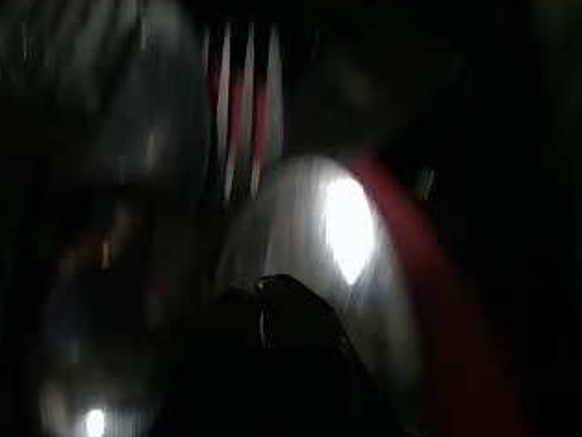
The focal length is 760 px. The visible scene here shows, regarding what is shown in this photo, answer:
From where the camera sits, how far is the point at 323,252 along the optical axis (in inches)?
5.19

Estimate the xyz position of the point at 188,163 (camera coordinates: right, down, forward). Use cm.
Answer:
(-2.2, -1.2, 15.6)

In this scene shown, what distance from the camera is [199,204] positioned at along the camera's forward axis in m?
0.152

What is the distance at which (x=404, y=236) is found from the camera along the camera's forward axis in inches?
5.20

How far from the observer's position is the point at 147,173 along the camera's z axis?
152 mm

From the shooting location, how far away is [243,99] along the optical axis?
16.8 centimetres

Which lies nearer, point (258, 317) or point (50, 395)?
point (258, 317)

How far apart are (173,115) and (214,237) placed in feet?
0.102

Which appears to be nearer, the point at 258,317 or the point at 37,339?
the point at 258,317

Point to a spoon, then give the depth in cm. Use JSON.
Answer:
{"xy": [99, 389], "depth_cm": 12.5}

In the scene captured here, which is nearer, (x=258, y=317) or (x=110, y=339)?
(x=258, y=317)

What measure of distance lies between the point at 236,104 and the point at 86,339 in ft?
0.211

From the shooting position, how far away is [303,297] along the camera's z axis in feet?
0.347

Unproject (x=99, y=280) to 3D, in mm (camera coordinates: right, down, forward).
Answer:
(-36, 11, 137)

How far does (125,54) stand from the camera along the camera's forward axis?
16.1 centimetres

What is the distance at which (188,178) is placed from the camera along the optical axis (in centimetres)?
15.4

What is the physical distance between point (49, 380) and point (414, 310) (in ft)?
0.206

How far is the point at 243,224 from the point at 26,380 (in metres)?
0.048
